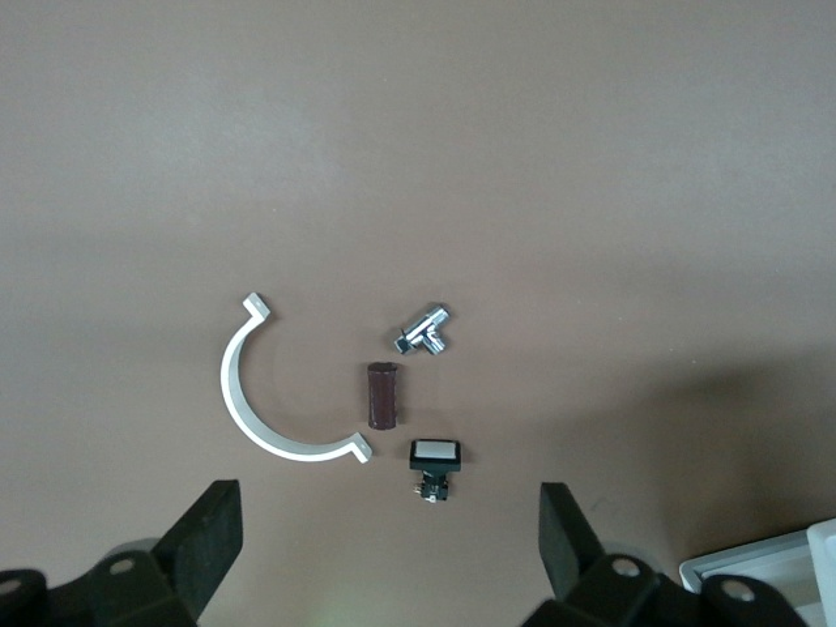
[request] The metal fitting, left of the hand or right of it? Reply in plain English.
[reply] Right.
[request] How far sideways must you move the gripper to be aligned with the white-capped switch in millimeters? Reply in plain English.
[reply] Estimate: 23 mm to the right.
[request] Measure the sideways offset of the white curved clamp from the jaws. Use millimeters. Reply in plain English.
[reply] It comes to 162 mm to the left.
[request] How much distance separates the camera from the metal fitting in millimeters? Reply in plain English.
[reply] I'd say 474 mm.
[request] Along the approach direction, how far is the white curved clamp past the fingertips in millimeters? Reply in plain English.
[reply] That'd be 352 mm.
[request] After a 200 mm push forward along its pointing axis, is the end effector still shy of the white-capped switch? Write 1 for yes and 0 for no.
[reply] 1
